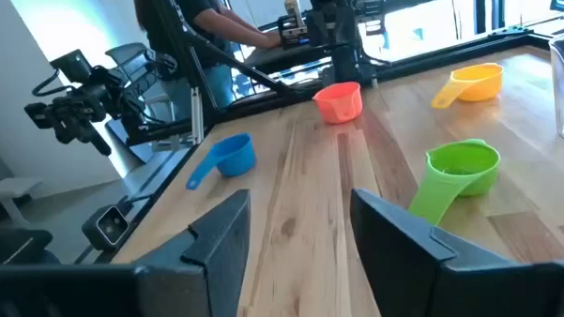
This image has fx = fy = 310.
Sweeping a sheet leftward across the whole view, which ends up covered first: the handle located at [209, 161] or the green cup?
the green cup
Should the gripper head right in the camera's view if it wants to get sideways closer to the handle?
no
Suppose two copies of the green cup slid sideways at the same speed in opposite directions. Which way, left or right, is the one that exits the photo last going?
left
